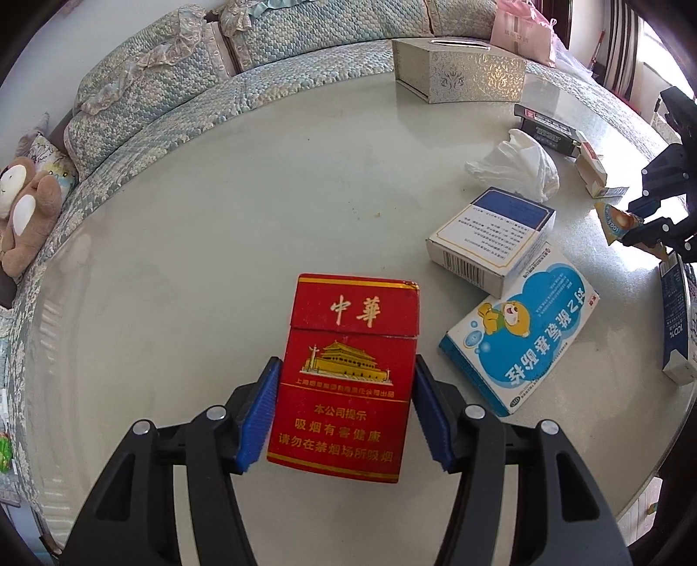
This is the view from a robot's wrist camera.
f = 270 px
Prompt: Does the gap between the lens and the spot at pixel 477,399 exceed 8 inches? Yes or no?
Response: no

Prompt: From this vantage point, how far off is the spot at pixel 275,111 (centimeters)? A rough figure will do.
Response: The depth is 35 centimeters.

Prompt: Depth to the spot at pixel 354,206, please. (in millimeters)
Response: Somewhere near 218 millimeters.

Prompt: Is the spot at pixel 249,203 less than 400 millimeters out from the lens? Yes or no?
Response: yes

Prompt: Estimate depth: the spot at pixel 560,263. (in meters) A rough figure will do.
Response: That's 0.14 meters.

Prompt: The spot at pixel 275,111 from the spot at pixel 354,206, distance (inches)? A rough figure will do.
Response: approx 11 inches

